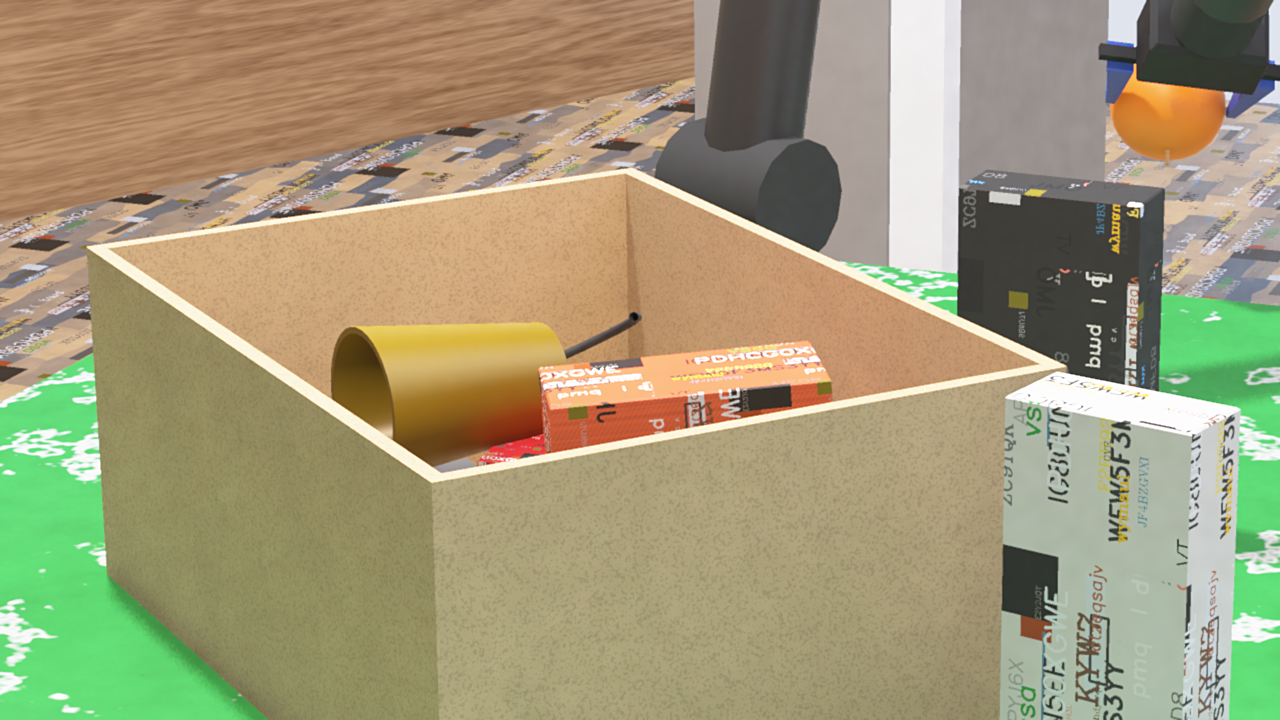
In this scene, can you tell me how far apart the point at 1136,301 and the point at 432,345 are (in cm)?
36.9

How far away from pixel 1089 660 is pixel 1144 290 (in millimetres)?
364

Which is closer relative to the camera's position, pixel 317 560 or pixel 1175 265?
pixel 317 560

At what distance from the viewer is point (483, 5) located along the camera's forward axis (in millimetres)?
5933

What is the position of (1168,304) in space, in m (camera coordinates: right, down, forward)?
(0.327, -0.034, 2.225)

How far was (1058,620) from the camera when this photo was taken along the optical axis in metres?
1.474

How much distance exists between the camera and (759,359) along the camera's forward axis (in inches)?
62.70

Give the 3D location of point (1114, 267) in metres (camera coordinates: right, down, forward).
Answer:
(0.235, -0.046, 1.783)

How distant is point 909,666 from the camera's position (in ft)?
5.071

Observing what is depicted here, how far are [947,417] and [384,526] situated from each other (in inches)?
9.66

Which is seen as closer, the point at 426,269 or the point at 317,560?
the point at 317,560

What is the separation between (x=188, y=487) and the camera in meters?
1.669

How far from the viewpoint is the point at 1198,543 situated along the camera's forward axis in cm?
143.4

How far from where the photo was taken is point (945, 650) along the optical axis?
1553 mm

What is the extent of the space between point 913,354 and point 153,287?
35.6cm

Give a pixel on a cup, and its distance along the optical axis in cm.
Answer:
(445, 384), 163.8 cm

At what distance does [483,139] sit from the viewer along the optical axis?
5867mm

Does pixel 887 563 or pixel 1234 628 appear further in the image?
pixel 1234 628
